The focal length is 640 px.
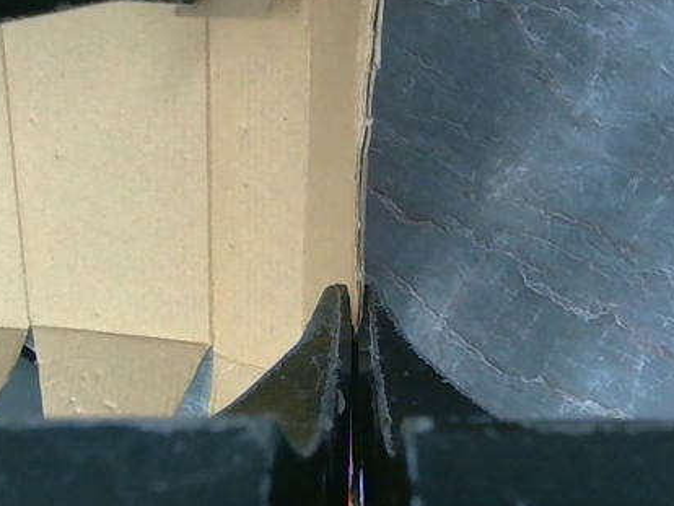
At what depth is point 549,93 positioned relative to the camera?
0.780 ft

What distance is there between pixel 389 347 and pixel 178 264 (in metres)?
0.194

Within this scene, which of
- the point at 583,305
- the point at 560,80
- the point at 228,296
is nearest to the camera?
the point at 560,80

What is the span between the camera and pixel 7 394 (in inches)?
12.61

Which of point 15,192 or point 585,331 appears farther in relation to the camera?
point 15,192

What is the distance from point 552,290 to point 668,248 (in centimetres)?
4.8

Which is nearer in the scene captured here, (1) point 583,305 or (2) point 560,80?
(2) point 560,80

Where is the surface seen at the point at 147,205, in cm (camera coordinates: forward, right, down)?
(27.7, -8.2, -2.1)

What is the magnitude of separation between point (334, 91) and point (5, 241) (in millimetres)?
169

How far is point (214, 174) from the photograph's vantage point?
0.268m

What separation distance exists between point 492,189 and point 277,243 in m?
0.092

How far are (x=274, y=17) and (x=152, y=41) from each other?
5.2 cm

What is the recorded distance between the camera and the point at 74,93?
10.56 inches

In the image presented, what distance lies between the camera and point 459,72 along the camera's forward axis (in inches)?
9.49

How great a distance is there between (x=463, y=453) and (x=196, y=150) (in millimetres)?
248

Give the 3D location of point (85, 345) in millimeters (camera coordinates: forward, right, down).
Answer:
(303, -117, 43)

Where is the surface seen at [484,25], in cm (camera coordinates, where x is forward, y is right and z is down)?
(23.5, 5.6, -8.6)

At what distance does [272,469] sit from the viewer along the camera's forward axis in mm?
37

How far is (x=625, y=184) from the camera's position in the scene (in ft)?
0.797

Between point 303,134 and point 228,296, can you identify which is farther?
point 228,296

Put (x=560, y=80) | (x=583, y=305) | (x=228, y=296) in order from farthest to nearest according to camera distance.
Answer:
(x=228, y=296) > (x=583, y=305) > (x=560, y=80)

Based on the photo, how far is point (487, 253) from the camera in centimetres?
26.0

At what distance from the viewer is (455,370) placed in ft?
0.913
